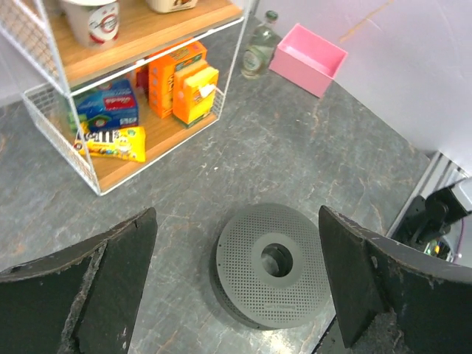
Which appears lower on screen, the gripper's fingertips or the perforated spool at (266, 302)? the perforated spool at (266, 302)
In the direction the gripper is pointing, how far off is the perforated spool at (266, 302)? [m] 0.053
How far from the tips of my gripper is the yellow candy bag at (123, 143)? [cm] 43.7
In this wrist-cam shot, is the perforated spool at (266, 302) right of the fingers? yes
